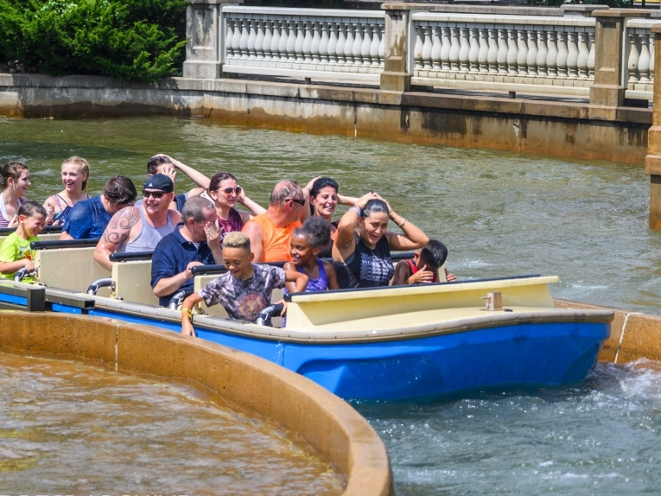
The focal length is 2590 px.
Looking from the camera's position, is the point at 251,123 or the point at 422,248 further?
the point at 251,123

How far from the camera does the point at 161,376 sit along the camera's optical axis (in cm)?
1424

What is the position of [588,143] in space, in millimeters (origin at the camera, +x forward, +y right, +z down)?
(31615, 3153, -1282)

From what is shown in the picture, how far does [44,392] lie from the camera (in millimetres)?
13949

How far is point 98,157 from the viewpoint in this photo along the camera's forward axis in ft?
106

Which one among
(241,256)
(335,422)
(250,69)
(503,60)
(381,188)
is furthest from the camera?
(250,69)

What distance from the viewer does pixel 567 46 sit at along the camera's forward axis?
32398 millimetres

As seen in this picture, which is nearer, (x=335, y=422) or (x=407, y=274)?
(x=335, y=422)

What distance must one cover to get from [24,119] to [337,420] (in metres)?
29.6

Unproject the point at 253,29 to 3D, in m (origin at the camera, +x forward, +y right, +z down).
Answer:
(39.45, -1.17, -3.33)

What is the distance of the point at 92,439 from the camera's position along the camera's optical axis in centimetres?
1247

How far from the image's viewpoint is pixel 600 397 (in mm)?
14531

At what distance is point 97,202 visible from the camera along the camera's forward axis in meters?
17.5

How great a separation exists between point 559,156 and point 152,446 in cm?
2034

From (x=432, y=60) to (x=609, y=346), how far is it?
19.8m

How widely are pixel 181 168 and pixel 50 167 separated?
471 inches

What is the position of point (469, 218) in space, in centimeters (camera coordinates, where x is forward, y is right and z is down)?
(2535, 136, -29)

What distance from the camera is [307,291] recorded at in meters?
14.7

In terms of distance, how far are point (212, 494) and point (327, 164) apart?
2042 cm

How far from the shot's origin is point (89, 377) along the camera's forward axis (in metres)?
14.5

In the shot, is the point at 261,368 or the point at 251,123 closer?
the point at 261,368

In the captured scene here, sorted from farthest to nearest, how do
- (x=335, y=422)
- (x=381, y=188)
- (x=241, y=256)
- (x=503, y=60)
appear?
1. (x=503, y=60)
2. (x=381, y=188)
3. (x=241, y=256)
4. (x=335, y=422)

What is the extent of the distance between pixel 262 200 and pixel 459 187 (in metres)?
2.79
